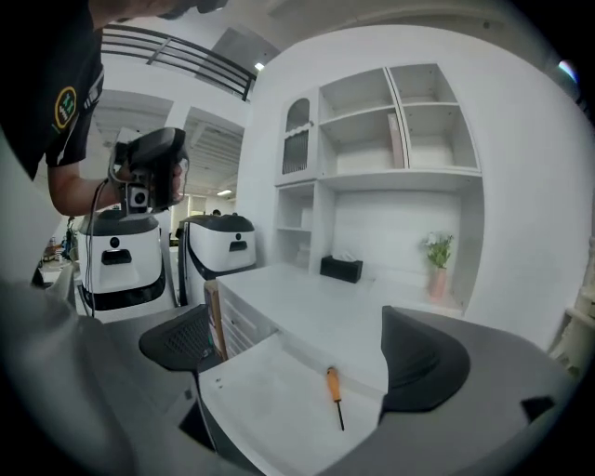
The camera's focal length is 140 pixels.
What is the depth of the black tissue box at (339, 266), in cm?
74.0
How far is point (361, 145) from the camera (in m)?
0.73
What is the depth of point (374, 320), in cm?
36.3
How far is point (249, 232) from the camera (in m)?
1.14
